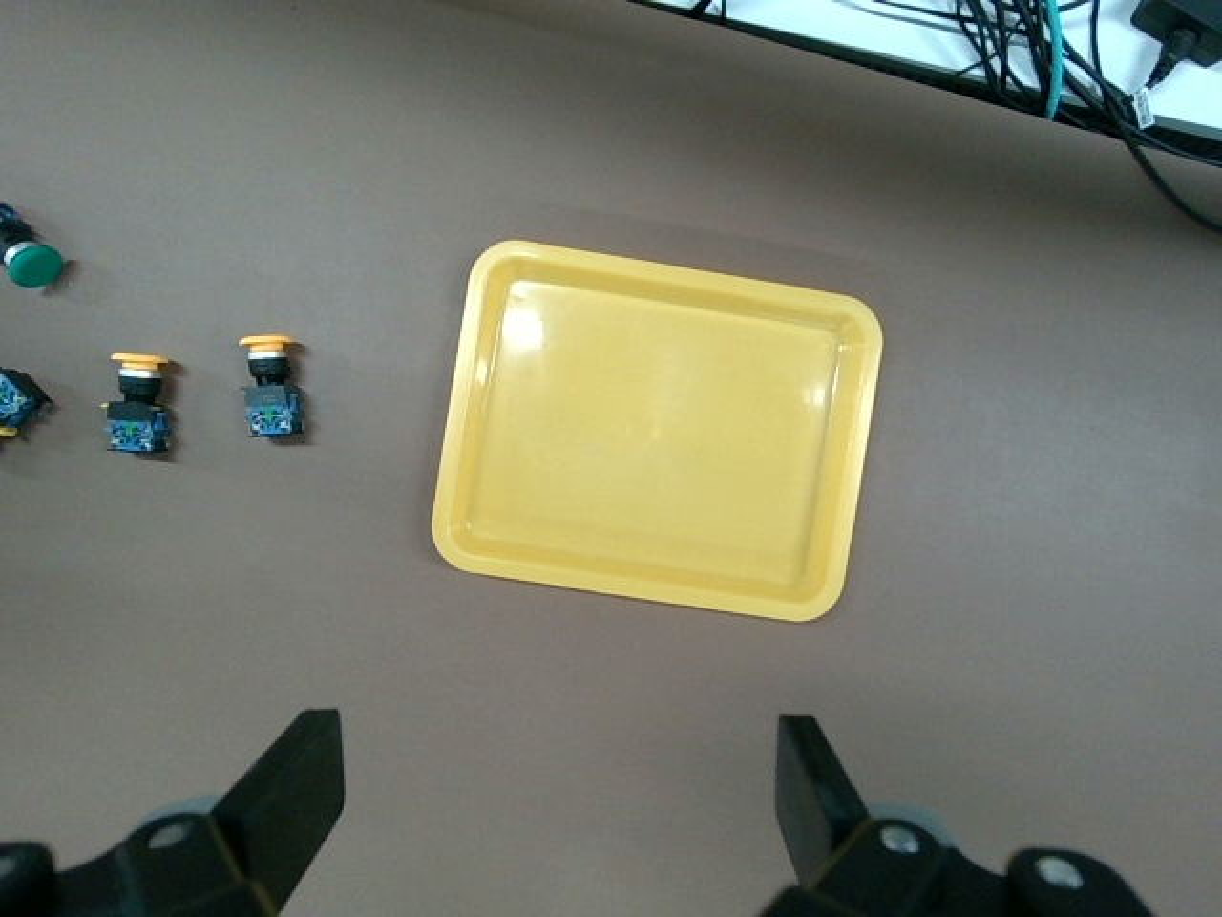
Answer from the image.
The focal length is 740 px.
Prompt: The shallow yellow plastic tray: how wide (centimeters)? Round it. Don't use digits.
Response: Thirty-three centimetres.

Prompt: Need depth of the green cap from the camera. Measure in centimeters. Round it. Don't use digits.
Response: Fifty-eight centimetres.

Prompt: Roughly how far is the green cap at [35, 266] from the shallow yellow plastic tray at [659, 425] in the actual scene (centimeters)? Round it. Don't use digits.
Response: Fifty-one centimetres.

